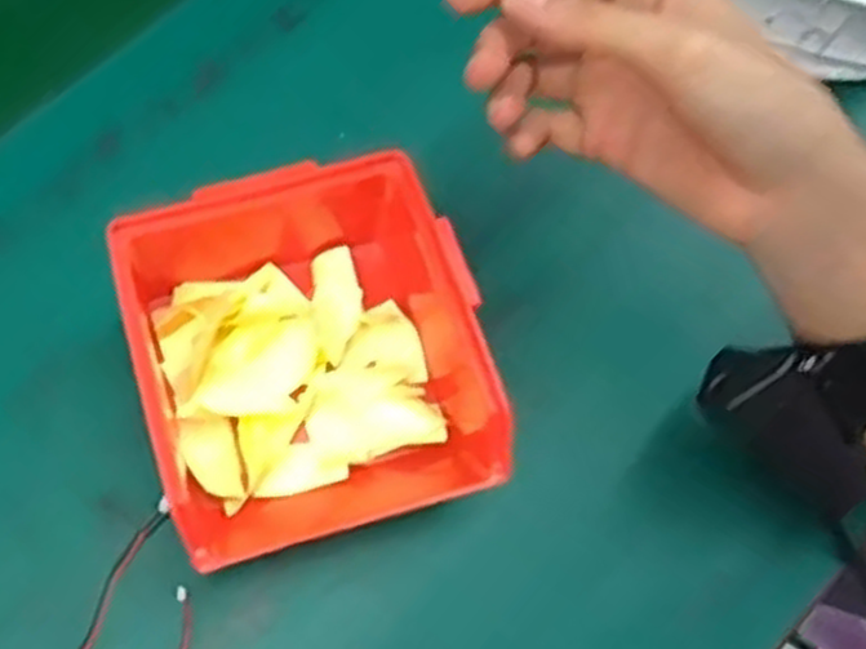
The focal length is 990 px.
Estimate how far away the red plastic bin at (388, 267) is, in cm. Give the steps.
Endpoints: (254, 173), (359, 529)
Real span ≈ 14.6 cm
Span in the image = sqrt((359 - 254)^2 + (529 - 173)^2) = 371 px
Depth = focal length * real span / span in the image = 990 * 14.6 / 371 = 39.0 cm
